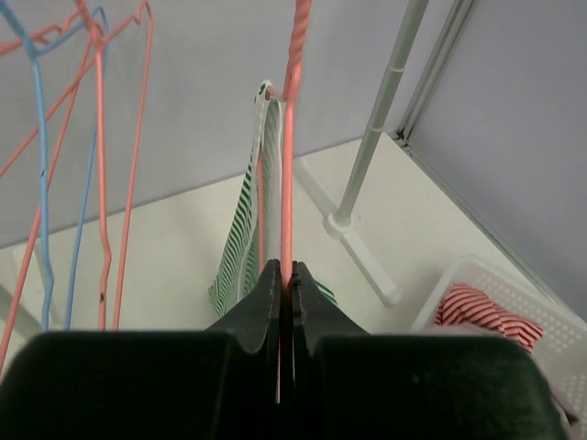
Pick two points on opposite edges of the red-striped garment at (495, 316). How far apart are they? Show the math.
Physical size ≈ 14.9 cm
Endpoints: (442, 301), (542, 331)
Size in the image = √((542 − 442)² + (331 − 301)²) = 104 px
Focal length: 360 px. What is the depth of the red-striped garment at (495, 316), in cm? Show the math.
Depth = focal length × physical size ÷ size in the image = 360 × 14.9 ÷ 104 = 51.6 cm
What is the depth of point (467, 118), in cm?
78.9
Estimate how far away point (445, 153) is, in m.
0.876
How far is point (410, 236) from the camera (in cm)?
72.9
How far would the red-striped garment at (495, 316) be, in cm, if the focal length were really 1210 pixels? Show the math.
Depth = focal length × physical size ÷ size in the image = 1210 × 14.9 ÷ 104 = 173.4 cm
